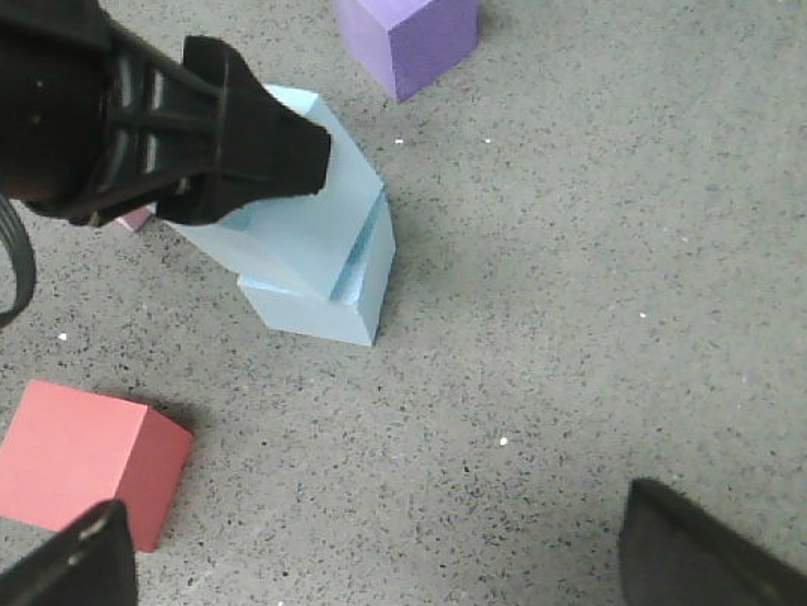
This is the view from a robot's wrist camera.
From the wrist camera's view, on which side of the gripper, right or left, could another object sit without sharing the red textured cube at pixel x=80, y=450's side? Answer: Right.
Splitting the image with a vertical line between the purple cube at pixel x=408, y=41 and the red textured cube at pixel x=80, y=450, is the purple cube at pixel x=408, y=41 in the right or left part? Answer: Right.
